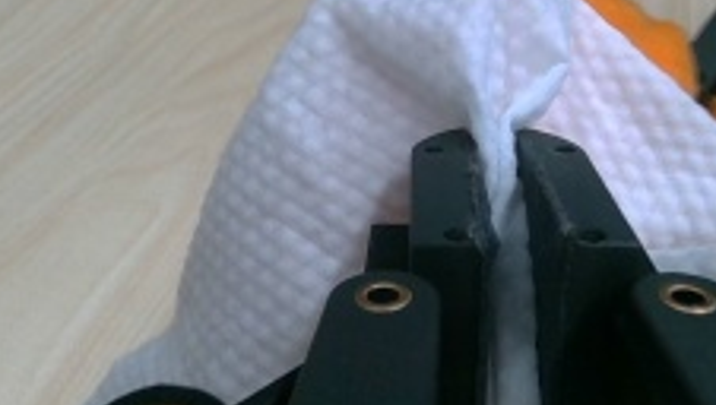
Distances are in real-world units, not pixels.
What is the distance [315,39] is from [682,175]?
6.4 cm

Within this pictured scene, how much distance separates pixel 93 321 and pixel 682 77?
17.2cm

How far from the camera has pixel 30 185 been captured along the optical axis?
24.1 cm

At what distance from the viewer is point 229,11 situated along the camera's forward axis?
12.72 inches

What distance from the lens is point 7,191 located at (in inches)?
9.38

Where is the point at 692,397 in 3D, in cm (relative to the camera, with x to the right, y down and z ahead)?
(2.7, 1.5, 5.3)

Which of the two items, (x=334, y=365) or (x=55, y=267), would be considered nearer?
(x=334, y=365)

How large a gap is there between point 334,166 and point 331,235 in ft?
0.035

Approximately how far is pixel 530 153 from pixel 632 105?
28mm

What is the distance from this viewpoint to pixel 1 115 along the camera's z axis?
261 millimetres

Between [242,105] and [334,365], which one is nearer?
[334,365]

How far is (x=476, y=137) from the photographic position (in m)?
0.098

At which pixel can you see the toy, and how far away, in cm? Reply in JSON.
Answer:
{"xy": [647, 30], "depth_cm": 13.2}

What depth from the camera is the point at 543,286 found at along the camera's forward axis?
0.083m

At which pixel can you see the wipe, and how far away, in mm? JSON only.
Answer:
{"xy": [394, 124], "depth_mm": 107}

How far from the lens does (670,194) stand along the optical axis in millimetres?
105

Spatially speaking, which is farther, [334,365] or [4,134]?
[4,134]

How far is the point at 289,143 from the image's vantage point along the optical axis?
0.108 metres

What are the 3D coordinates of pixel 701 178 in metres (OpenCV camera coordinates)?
(0.056, -0.004, 0.106)
